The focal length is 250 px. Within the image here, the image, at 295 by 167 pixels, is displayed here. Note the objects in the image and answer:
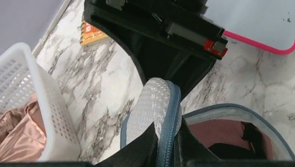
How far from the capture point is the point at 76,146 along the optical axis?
44.9cm

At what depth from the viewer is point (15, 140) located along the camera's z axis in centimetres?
47.4

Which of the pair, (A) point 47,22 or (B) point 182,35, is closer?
(B) point 182,35

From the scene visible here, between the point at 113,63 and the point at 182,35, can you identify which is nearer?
the point at 182,35

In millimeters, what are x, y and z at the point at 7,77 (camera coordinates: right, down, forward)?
(-277, -12, 530)

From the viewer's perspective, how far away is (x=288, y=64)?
33.4 cm

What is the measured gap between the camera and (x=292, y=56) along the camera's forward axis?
1.097 ft

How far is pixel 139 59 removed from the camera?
18.3cm

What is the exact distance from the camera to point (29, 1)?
0.633 metres

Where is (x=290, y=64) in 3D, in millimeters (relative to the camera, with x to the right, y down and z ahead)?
(207, -28, 332)

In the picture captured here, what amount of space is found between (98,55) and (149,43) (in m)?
0.368

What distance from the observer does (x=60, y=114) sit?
0.460 metres

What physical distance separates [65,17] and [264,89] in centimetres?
51.2

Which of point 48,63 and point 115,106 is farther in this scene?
point 48,63

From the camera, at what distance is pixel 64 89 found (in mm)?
549

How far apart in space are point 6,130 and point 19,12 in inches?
11.53

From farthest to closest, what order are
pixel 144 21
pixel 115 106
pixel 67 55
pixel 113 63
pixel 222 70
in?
pixel 67 55, pixel 113 63, pixel 115 106, pixel 222 70, pixel 144 21

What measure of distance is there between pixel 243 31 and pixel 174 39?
0.579 ft

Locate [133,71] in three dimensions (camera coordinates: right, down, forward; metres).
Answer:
(-0.024, -0.022, 0.473)

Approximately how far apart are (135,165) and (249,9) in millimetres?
302

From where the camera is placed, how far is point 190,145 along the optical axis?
0.092 m

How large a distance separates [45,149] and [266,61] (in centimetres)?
34.2

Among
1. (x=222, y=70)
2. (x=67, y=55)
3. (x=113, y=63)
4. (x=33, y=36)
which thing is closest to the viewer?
(x=222, y=70)
